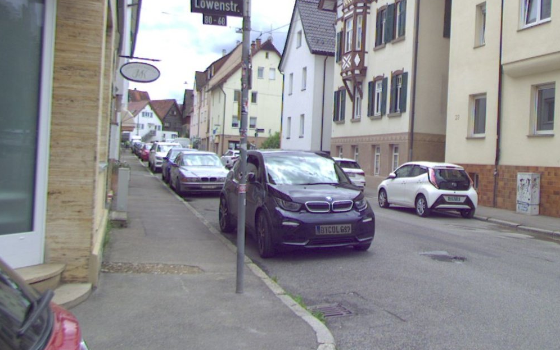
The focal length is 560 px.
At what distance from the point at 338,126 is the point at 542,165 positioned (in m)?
16.1

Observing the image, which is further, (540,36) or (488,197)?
(488,197)

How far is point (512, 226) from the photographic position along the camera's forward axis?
1314 cm

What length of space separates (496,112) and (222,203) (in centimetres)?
1043

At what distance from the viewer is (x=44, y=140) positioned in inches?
221

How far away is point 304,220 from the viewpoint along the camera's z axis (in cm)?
794

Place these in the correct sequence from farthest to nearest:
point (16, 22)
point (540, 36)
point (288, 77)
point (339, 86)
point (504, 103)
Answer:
point (288, 77), point (339, 86), point (504, 103), point (540, 36), point (16, 22)

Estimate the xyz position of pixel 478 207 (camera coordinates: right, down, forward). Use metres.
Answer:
(6.12, 0.96, 16.67)

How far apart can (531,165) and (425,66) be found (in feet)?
27.8

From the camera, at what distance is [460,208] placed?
15069 millimetres

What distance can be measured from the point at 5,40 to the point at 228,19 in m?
1.98

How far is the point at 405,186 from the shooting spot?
15.6 metres

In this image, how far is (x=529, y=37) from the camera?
599 inches

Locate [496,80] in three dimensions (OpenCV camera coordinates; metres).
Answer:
(6.97, -2.93, 17.25)

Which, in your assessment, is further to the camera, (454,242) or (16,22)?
(454,242)

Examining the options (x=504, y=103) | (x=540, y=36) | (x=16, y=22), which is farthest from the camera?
(x=504, y=103)

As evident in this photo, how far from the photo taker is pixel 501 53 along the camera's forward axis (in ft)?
55.3

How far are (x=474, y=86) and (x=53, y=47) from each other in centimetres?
1562

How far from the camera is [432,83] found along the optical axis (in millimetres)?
22995

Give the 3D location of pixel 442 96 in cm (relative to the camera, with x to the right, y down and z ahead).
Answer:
(693, -322, 2314)

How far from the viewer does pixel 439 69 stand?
908 inches

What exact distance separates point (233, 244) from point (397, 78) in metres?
16.6
